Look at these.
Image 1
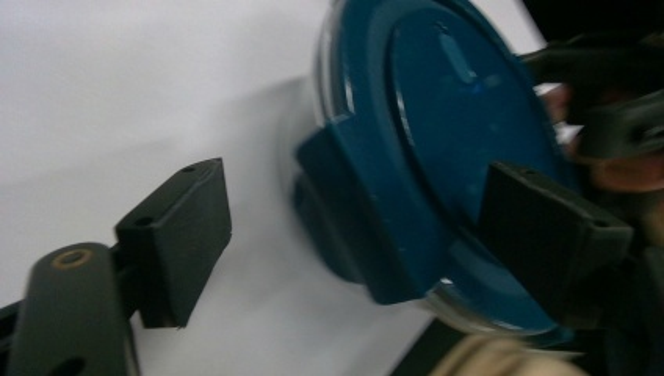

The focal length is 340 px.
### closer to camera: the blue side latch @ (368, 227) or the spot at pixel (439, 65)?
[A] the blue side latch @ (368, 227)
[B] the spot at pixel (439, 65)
[A] the blue side latch @ (368, 227)

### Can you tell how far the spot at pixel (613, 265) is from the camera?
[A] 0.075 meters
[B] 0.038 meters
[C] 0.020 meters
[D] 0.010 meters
[A] 0.075 meters

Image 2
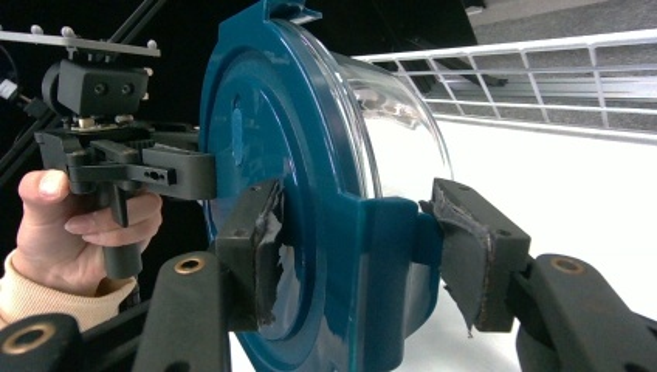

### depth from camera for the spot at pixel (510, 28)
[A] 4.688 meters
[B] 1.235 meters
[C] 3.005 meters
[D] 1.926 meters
[B] 1.235 meters

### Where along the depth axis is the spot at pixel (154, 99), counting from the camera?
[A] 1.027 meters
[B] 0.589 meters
[A] 1.027 meters

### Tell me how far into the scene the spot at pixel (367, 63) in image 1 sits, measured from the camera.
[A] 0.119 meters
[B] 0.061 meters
[A] 0.119 meters

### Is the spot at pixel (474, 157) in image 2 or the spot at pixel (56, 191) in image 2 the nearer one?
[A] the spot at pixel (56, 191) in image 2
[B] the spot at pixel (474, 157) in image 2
[A] the spot at pixel (56, 191) in image 2

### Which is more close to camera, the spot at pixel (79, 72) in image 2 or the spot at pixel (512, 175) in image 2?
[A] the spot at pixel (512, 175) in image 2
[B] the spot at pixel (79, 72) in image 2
[B] the spot at pixel (79, 72) in image 2

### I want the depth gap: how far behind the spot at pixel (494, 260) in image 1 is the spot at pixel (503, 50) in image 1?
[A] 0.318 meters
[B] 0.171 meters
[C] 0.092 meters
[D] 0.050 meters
[D] 0.050 meters

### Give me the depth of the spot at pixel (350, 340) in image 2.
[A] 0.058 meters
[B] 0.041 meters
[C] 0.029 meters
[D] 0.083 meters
[D] 0.083 meters

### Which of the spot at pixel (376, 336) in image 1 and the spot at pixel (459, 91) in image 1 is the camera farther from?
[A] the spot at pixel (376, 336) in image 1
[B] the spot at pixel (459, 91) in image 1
[A] the spot at pixel (376, 336) in image 1

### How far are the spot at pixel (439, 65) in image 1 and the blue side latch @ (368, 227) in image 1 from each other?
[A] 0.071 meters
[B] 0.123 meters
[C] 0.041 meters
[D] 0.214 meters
[A] 0.071 meters

